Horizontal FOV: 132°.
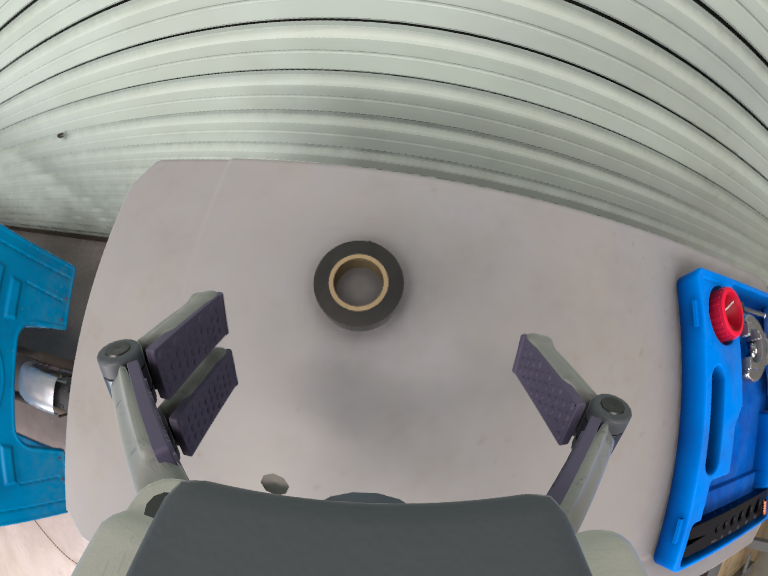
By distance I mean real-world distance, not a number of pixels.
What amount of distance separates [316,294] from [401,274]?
0.060 meters

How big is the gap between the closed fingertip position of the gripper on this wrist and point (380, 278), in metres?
0.118

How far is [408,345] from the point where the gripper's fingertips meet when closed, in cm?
10.6

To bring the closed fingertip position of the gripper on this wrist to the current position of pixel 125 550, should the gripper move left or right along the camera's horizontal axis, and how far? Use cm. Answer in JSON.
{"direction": "left", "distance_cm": 2.9}

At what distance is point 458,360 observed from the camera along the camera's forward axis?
0.231 m

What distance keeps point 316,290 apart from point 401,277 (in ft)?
0.193

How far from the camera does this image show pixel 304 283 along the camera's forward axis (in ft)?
0.800

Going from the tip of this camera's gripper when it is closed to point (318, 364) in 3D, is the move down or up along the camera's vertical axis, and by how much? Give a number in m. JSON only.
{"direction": "down", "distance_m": 0.029}

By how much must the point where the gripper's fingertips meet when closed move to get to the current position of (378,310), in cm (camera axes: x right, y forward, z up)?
(0.1, 9.0, 1.0)

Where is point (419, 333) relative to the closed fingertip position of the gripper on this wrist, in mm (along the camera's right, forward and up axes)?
(30, 105, -8)

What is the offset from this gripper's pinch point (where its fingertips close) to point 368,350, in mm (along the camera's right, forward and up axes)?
(-7, 101, -19)

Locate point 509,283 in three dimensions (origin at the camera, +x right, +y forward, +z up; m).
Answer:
(0.099, 0.249, 0.004)

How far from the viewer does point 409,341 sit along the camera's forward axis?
0.767 ft

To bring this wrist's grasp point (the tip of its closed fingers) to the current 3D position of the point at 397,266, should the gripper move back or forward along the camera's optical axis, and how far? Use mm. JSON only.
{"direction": "forward", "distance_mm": 99}

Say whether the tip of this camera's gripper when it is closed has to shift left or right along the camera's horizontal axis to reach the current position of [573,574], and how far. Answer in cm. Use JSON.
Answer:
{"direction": "right", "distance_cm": 1.6}

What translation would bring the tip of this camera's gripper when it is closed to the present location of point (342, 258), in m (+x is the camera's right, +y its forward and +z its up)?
(-0.025, 0.100, 0.045)

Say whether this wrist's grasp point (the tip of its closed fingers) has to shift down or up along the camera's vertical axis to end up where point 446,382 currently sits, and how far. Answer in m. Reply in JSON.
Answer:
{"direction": "down", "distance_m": 0.042}

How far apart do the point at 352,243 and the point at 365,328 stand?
0.199 ft

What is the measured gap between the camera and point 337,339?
9.16 inches

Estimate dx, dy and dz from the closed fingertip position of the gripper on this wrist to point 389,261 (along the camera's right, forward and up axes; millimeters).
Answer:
(8, 100, 43)
